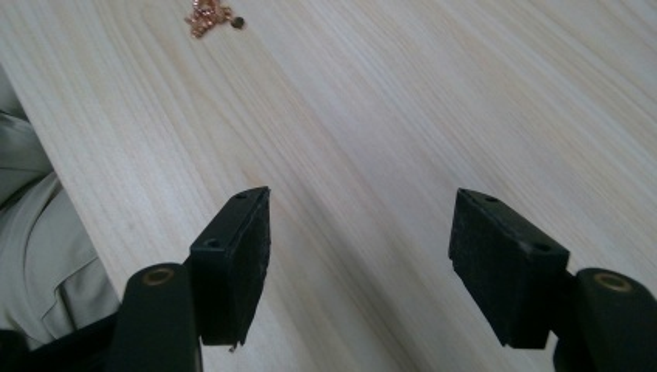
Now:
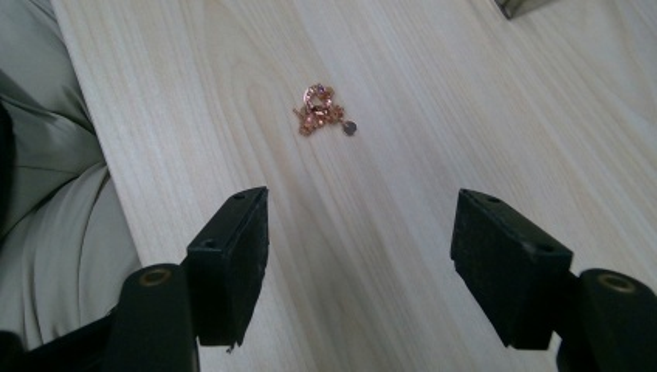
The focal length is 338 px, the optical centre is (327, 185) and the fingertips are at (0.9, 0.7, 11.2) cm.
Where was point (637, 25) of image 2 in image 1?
out of view
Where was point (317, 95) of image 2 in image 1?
[204, 2]
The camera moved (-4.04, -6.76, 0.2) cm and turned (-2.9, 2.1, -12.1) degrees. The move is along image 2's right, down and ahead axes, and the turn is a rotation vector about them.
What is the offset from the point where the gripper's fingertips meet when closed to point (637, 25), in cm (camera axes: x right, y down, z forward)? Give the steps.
Match in image 1: out of view, so can't triangulate
Depth by eye ~ 17.0 cm
Right of the camera = (x - centre x) * depth / focal length = (637 - 327) * 17.0 / 338 = 15.6 cm
Down from the camera = (y - centre y) * depth / focal length = (25 - 185) * 17.0 / 338 = -8.0 cm
Offset = (right, down, depth) - fingertips = (15.6, -8.0, 17.0) - (0.9, 0.7, 11.2) = (14.7, -8.7, 5.8) cm
Between the fingers? no
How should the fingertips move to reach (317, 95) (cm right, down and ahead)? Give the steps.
Match in image 1: (204, 2)
Lens distortion: small
Without the rotation = (204, 2) rotated by (2.9, -2.1, 12.1) degrees = (231, -47)
Disparity in y = -47 - 95 = -142 px
Pixels from centre = -47 - 185 = -232 px
Depth = (focal length * move down - pixels from centre * move ahead) / disparity = (338 * (-6.76) - (-232) * 0.2) / (-142) = (-2284.88 - (-46.4)) / (-142) = -2238.48 / (-142) = 15.8 cm
Right of the camera = (x - centre x) * depth / focal length = (317 - 327) * 15.8 / 338 = -0.5 cm
Down from the camera = (y - centre y) * depth / focal length = (95 - 185) * 15.8 / 338 = -4.2 cm
Offset = (right, down, depth) - fingertips = (-0.5, -4.2, 15.8) - (0.9, 0.7, 11.2) = (-1.4, -4.9, 4.6) cm
Between the fingers? no
